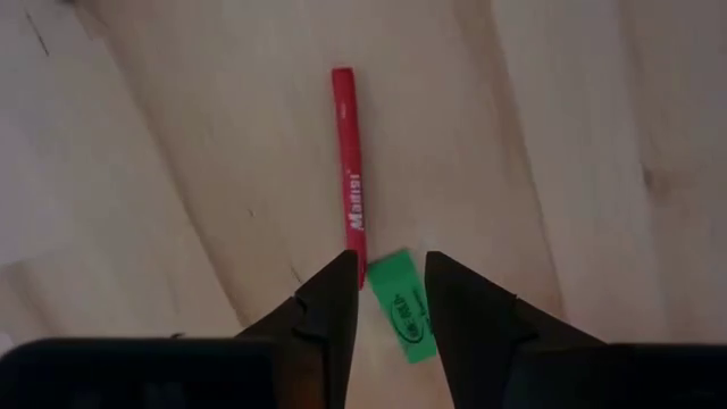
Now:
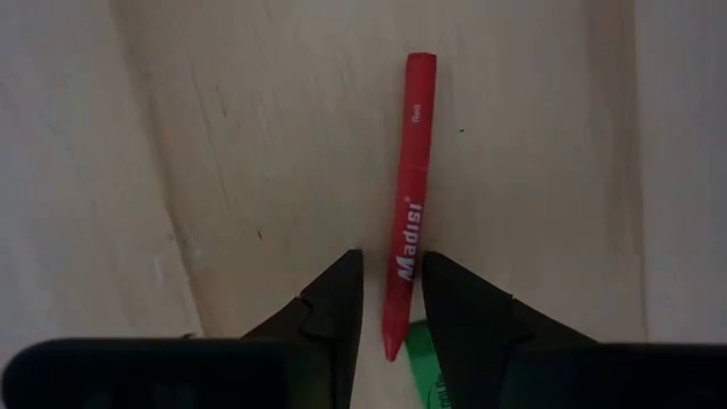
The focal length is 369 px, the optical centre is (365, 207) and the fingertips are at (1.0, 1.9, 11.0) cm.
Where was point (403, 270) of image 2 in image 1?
[355, 223]
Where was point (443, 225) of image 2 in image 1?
[379, 186]
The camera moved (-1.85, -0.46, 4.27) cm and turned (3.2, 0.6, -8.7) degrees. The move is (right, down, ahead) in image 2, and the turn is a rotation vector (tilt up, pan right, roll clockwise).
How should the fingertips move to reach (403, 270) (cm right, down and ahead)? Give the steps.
Match in image 1: (355, 223)
Lens distortion: small
With the camera's turn undone = (355, 223) rotated by (-3.2, -0.6, 8.7) degrees = (347, 242)
Disparity in x = 347 - 403 = -56 px
Pixels from centre = 347 - 365 = -18 px
Depth = (focal length × move right - pixels from centre × move ahead) / disparity = (369 × (-1.85) - (-18) × 4.27) / (-56) = (-682.65 - (-76.86)) / (-56) = -605.79 / (-56) = 10.8 cm
Right of the camera = (x - centre x) × depth / focal length = (403 - 365) × 10.8 / 369 = 1.1 cm
Down from the camera = (y - centre y) × depth / focal length = (270 - 207) × 10.8 / 369 = 1.8 cm
From the fingertips = (right, down, depth) - fingertips = (1.1, 1.8, 10.8) - (1.0, 1.9, 11.0) = (0.1, -0.1, -0.2) cm
Would closing now pinch that exact spot? yes
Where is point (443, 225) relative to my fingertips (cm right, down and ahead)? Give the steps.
Match in image 1: (379, 186)
Lens distortion: small
With the camera's turn undone = (379, 186) rotated by (-3.2, -0.6, 8.7) degrees = (377, 209)
Disparity in x = 377 - 443 = -66 px
Pixels from centre = 377 - 365 = 12 px
Depth = (focal length × move right - pixels from centre × move ahead) / disparity = (369 × (-1.85) - 12 × 4.27) / (-66) = (-682.65 - 51.24) / (-66) = -733.89 / (-66) = 11.1 cm
Right of the camera = (x - centre x) × depth / focal length = (443 - 365) × 11.1 / 369 = 2.3 cm
Down from the camera = (y - centre y) × depth / focal length = (225 - 207) × 11.1 / 369 = 0.5 cm
From the fingertips = (right, down, depth) - fingertips = (2.3, 0.5, 11.1) - (1.0, 1.9, 11.0) = (1.3, -1.4, 0.1) cm
Would closing now pinch that exact spot? maybe
